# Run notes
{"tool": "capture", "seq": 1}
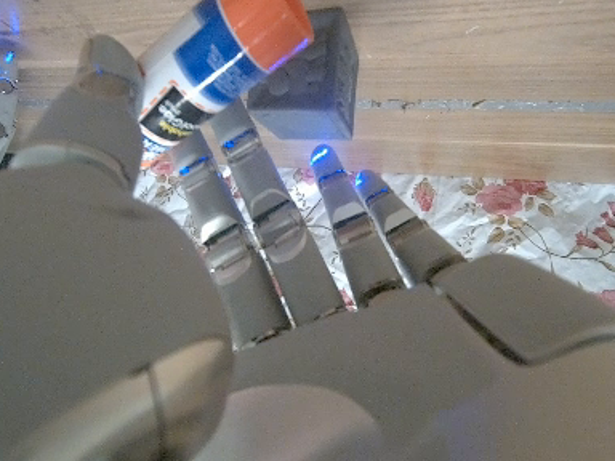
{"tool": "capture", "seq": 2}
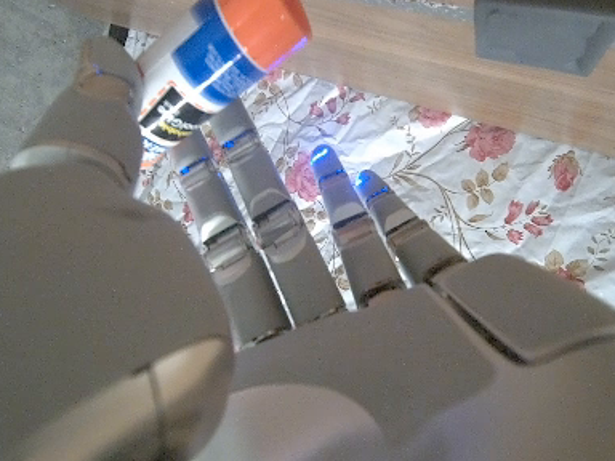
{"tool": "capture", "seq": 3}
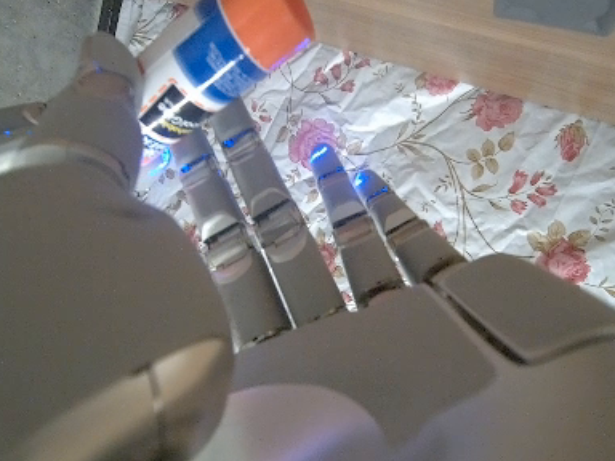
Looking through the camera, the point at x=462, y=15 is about 0.319 m away.
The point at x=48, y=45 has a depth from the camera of 0.724 m.
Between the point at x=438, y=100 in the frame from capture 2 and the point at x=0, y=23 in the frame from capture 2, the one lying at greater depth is the point at x=0, y=23 in the frame from capture 2.
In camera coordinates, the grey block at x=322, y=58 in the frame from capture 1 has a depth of 0.200 m.
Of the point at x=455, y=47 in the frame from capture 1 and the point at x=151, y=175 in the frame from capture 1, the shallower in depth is the point at x=455, y=47 in the frame from capture 1.
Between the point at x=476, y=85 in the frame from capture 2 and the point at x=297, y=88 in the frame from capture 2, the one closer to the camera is the point at x=476, y=85 in the frame from capture 2.
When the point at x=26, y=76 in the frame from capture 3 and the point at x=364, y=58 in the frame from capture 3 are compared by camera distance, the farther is the point at x=26, y=76 in the frame from capture 3.
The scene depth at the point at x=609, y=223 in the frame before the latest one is 0.427 m.
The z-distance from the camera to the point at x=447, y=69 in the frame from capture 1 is 0.247 m.
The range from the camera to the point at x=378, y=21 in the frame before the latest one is 0.317 m.
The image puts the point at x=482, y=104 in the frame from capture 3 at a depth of 0.490 m.
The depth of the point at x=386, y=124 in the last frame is 0.544 m.
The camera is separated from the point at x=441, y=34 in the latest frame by 0.371 m.
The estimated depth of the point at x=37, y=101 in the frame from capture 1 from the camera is 0.413 m.
